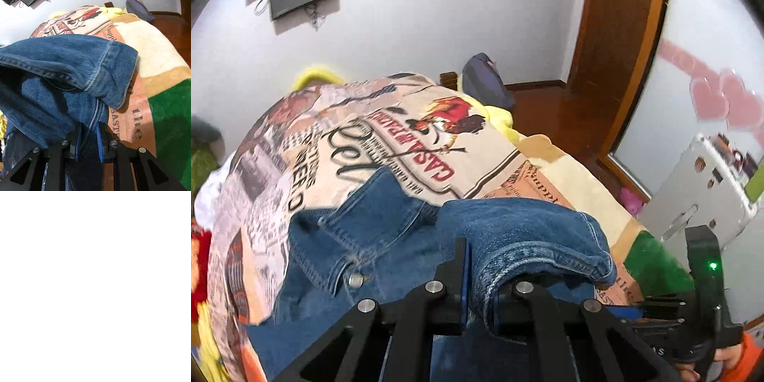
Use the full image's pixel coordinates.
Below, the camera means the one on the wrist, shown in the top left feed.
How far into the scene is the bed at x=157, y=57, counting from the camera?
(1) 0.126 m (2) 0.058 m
1
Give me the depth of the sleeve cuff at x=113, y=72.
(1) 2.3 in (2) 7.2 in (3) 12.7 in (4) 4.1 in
4
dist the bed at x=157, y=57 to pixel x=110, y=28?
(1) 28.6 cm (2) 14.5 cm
2
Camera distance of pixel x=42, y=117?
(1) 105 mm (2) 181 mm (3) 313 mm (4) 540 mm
1
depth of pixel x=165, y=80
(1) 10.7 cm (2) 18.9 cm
1
